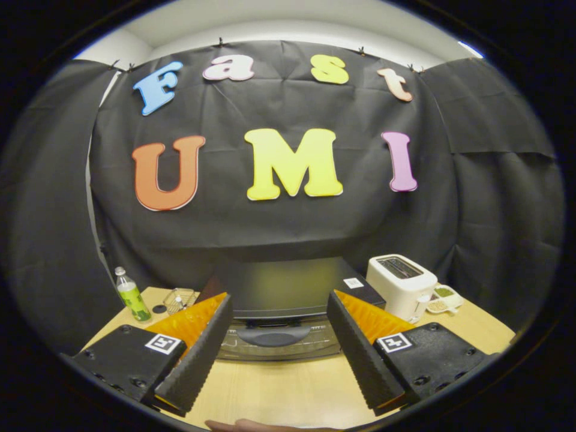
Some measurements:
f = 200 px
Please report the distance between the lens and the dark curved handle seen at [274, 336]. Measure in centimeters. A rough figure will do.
22
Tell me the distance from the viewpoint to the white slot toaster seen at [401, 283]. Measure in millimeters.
358
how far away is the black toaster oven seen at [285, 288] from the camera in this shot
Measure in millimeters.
337
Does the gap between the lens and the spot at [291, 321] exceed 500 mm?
No
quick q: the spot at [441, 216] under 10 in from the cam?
No
